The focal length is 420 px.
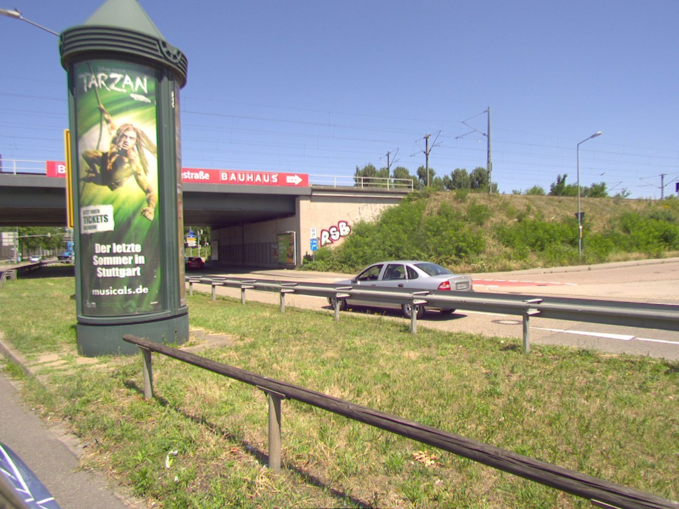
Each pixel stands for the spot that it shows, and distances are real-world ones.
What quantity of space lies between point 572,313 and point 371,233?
93.1 feet

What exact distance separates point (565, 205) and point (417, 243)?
23.1 m

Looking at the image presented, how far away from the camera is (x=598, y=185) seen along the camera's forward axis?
62436 mm

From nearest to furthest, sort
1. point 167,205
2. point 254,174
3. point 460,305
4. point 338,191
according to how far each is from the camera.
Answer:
1. point 167,205
2. point 460,305
3. point 254,174
4. point 338,191

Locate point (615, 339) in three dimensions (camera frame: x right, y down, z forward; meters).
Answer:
(4.87, 1.45, 7.38)

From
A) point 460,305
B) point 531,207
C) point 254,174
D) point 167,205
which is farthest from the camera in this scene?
point 531,207

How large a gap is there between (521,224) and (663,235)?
44.5 feet

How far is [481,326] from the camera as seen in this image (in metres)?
9.01

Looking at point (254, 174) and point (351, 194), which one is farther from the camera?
point (351, 194)

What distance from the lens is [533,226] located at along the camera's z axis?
113 feet

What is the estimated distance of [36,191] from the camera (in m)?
29.7

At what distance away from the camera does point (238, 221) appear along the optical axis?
46210mm

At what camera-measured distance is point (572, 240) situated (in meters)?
35.0

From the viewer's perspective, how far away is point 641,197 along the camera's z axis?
165 feet

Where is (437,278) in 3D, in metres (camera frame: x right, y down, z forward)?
(2.53, 0.61, 10.87)

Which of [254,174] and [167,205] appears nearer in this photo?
[167,205]

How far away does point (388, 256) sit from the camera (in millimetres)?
30301

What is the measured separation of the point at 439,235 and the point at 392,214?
179 inches

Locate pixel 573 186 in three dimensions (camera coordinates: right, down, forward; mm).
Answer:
(33772, -9514, 60370)

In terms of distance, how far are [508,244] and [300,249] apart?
53.3 feet

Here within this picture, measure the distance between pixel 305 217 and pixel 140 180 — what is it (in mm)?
29273

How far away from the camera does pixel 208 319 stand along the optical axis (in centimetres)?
884

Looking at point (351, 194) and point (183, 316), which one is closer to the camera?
point (183, 316)
